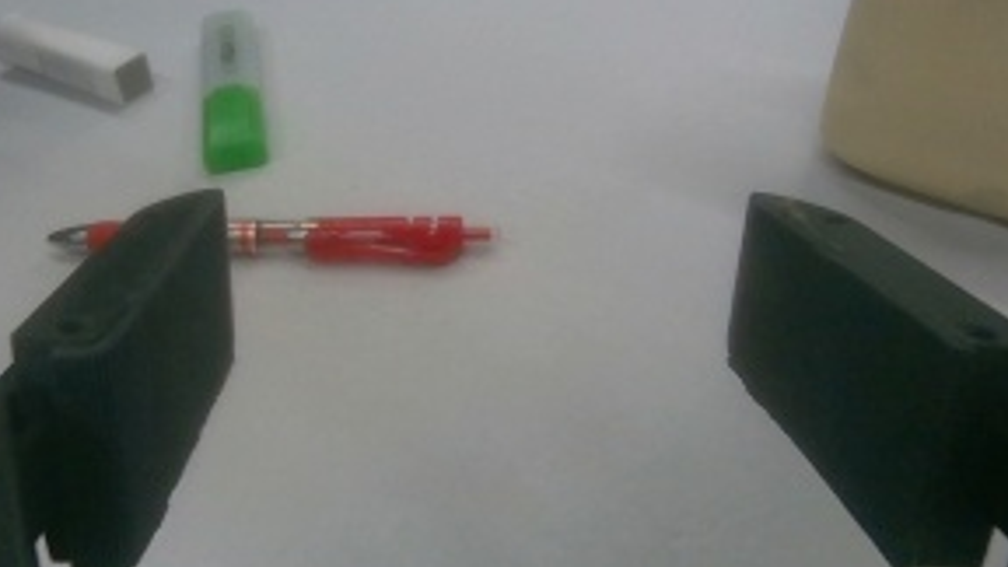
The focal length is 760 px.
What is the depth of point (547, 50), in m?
0.342
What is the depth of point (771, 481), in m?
0.175
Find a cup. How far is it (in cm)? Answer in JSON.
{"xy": [992, 78], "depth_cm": 20.7}
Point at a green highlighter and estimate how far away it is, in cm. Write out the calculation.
Pixel: (236, 131)
Opposite edges: (204, 92), (260, 92)
Size in pixels = 260 − 204 = 56 px
Actual size ≈ 2.3 cm
Distance from the camera = focal length × actual size ÷ size in pixels = 760 × 2.3 ÷ 56 = 31.2 cm
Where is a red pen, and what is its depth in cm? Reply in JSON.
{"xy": [425, 243], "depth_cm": 23.5}
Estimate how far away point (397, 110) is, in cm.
31.4
